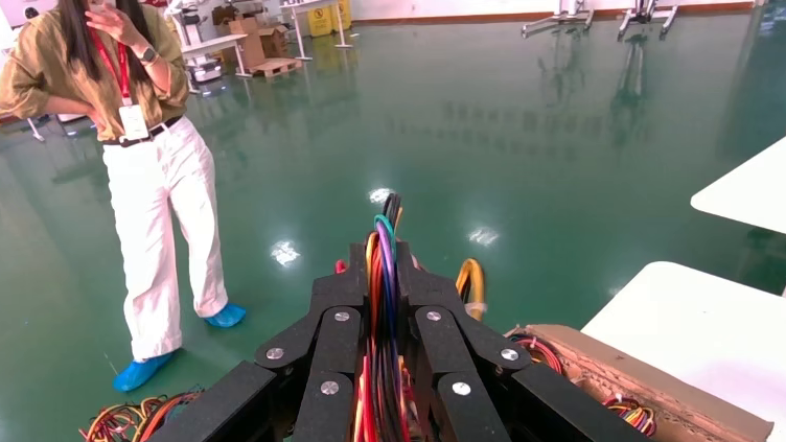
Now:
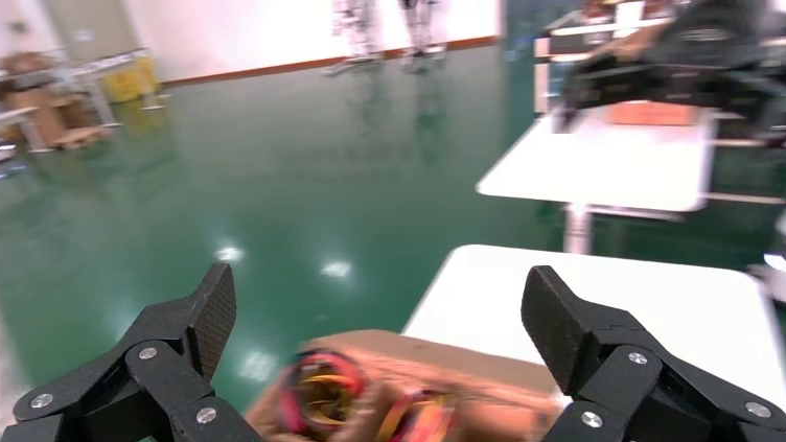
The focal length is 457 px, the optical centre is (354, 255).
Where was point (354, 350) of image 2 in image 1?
[556, 342]
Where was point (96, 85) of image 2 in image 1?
[297, 18]
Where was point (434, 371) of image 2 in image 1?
[636, 384]
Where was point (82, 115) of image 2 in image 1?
[281, 46]
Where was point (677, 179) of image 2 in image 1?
out of view
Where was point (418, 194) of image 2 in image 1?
[600, 182]
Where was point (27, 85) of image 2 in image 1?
[243, 12]
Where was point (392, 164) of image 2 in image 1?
[577, 143]
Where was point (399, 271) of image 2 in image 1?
[562, 259]
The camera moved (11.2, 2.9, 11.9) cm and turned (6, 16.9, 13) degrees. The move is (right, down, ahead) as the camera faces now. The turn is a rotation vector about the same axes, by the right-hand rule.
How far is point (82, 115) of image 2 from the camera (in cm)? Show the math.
Match in image 1: (281, 46)
Lens distortion: small
With the camera's turn undone = (281, 46) rotated by (-6, -16.9, -13) degrees = (94, 121)
Disparity in x = 94 − 82 = 12 px
Pixels from centre = 94 − 354 = -260 px
Depth = (focal length × move right − pixels from centre × move ahead) / disparity = (457 × 11.2 − (-260) × 11.9) / 12 = (5118.4 − (-3094)) / 12 = 8212.4 / 12 = 684.4 cm
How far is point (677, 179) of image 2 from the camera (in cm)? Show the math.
Match in image 1: out of view, so can't triangulate
Estimated depth ≈ 122.1 cm
